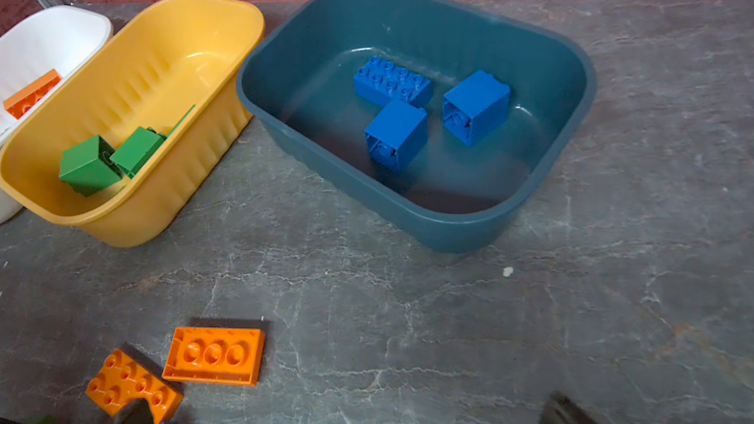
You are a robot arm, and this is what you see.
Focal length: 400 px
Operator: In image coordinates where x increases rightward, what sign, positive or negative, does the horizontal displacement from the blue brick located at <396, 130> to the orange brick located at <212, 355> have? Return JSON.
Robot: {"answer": "negative"}
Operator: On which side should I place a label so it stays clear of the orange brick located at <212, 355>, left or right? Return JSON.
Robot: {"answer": "right"}
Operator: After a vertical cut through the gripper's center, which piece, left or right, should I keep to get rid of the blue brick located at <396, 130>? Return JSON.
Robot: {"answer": "left"}
